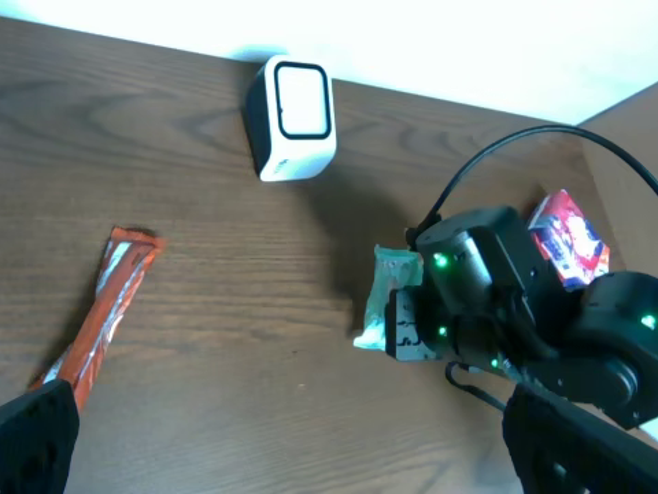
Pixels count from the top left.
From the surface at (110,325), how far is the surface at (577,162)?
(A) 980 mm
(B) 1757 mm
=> A
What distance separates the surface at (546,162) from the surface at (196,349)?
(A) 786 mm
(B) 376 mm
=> A
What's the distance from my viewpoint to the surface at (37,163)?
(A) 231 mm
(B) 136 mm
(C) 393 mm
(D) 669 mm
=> C
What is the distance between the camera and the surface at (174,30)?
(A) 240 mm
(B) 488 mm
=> B
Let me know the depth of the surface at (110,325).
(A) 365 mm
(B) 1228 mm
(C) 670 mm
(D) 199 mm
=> A
